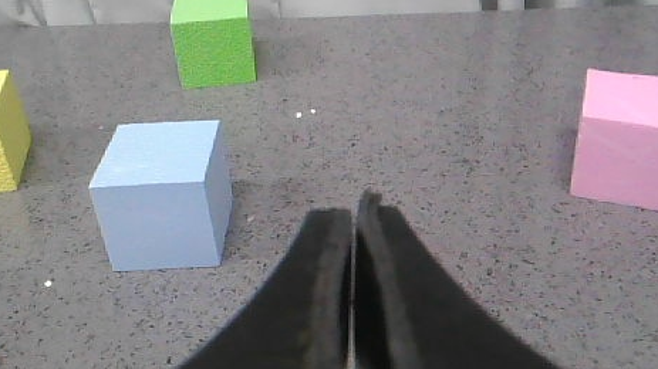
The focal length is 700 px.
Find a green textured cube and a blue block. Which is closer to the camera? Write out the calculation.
Green textured cube: pixel (211, 20), depth: about 54.7 cm
Blue block: pixel (159, 188), depth: about 36.7 cm
Depths: 36.7 < 54.7
Answer: blue block
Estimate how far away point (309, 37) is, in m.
0.65
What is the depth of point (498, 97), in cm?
54.1
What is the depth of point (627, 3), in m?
0.71
